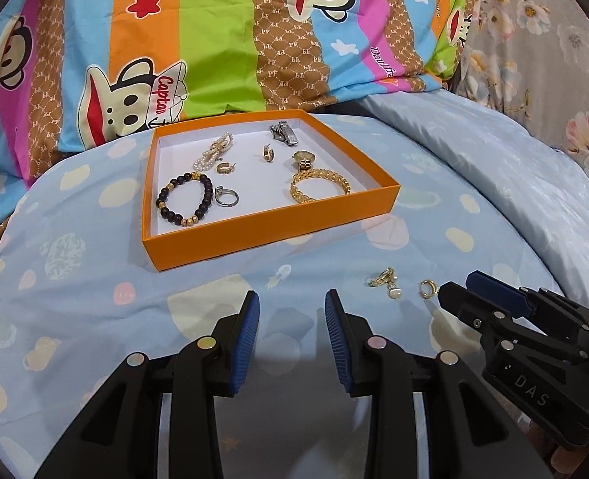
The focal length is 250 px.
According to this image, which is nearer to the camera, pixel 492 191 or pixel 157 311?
pixel 157 311

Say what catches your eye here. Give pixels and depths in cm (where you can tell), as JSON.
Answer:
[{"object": "orange tray", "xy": [267, 227], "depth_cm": 16.5}, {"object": "gold bracelet", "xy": [319, 185]}, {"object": "silver clasp", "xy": [285, 134], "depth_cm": 28.9}, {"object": "silver ring", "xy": [226, 196]}, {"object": "colourful monkey-print quilt", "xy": [212, 54], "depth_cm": 31.9}, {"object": "pale blue pillow", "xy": [510, 165]}]

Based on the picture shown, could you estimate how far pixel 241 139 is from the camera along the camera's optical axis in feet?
0.96

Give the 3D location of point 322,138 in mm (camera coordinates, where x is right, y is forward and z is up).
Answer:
(36, 288, 126)

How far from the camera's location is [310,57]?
1.294ft

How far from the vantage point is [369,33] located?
42.2cm

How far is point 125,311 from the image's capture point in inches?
5.01

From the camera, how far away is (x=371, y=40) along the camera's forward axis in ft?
1.39

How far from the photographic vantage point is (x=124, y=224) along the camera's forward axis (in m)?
0.18

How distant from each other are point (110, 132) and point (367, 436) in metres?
0.48

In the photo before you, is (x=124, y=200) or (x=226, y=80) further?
(x=226, y=80)

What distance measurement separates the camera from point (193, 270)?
0.508 ft

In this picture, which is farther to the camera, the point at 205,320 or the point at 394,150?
the point at 394,150

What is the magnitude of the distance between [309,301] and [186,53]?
0.44 m

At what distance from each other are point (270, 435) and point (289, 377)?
0.115 feet

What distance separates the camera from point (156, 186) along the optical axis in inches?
7.98

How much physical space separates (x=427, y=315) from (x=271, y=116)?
30.2cm

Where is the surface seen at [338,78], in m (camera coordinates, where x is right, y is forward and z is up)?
(0.089, 0.408, 0.320)
